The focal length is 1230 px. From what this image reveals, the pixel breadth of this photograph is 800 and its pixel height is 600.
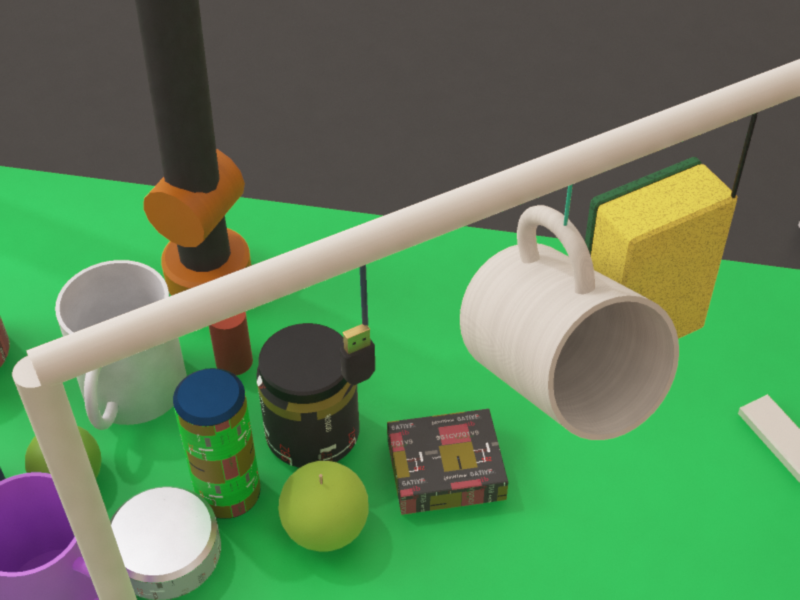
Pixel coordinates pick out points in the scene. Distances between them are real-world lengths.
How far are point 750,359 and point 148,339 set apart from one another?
723 mm

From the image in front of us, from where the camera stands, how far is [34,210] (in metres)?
1.225

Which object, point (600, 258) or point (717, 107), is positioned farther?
point (600, 258)

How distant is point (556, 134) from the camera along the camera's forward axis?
8.758ft

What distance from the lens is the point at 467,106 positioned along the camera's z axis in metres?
2.735

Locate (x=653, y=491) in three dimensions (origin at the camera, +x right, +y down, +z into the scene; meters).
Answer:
(0.206, 0.156, 1.001)

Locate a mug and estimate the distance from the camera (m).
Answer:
(132, 377), 1.005 m

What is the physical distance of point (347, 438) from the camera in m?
1.005

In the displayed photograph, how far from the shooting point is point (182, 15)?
0.913m

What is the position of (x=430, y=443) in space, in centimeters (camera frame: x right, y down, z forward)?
(2.5, 11.7, 100.0)

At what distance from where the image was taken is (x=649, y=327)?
2.083ft

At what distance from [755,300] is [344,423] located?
1.362ft

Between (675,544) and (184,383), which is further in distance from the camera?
(675,544)

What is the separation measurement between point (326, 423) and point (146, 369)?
0.159m

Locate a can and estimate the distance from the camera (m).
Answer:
(167, 541), 0.933 m

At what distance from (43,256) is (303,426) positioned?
1.217ft

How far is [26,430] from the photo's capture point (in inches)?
41.17

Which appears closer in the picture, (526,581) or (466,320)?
(466,320)

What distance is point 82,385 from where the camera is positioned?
3.387 feet
